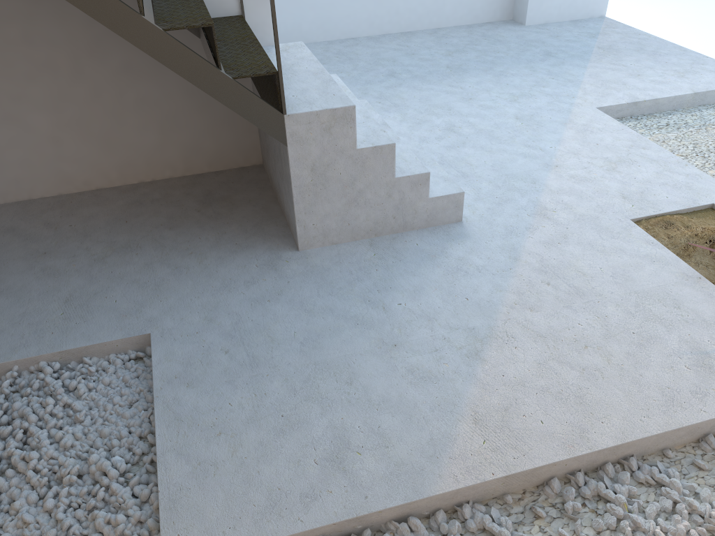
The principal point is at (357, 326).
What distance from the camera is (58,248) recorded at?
133 inches

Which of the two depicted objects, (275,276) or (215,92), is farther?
(275,276)

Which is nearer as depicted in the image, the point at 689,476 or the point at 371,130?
the point at 689,476

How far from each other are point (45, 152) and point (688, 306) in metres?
3.62

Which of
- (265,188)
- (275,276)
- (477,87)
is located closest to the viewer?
(275,276)

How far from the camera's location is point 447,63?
5.67 metres

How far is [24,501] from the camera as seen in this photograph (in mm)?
2185

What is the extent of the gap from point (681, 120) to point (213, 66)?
3.80 m

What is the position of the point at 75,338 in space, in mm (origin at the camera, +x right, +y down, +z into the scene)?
(-1265, 57, 2767)

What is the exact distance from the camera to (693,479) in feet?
7.27

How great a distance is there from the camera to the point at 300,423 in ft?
7.66

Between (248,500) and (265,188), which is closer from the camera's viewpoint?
(248,500)

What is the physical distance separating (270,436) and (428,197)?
1.65 meters

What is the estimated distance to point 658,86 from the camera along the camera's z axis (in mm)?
5005

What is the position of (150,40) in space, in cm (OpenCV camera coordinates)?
(-83, -115, 247)

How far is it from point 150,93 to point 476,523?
10.0 feet

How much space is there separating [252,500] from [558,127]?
3.59 metres

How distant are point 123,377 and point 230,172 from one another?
1.85 m

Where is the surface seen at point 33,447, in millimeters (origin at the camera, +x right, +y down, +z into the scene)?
(-1250, 468, 2376)

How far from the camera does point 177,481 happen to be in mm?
2147

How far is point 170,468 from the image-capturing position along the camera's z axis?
219 centimetres

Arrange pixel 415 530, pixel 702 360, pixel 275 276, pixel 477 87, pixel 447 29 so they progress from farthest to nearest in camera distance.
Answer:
1. pixel 447 29
2. pixel 477 87
3. pixel 275 276
4. pixel 702 360
5. pixel 415 530

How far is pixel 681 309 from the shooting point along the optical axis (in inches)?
110
